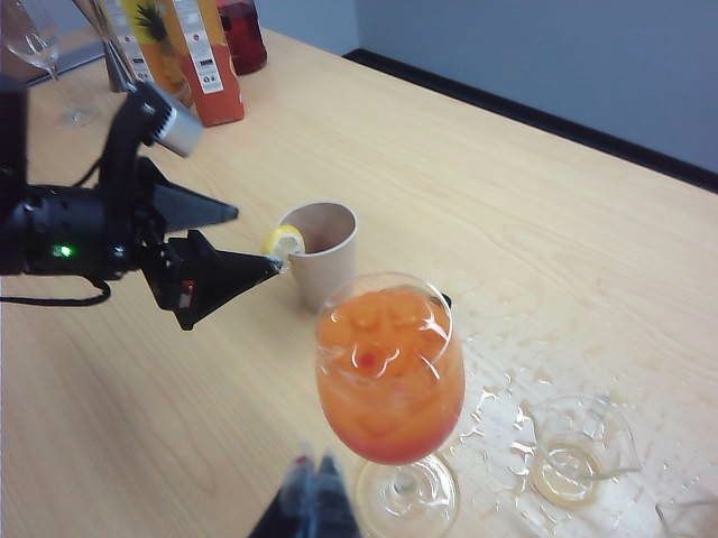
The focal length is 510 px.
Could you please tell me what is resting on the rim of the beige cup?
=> A slice of lemon.
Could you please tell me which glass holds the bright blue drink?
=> The drink in the stemmed glass at the front is actually orange, not blue.
For this image, determine the depth of the goblet near (389, 370). Measure in cm. Number only.
=> 23.2
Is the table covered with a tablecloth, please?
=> No, it is bare.
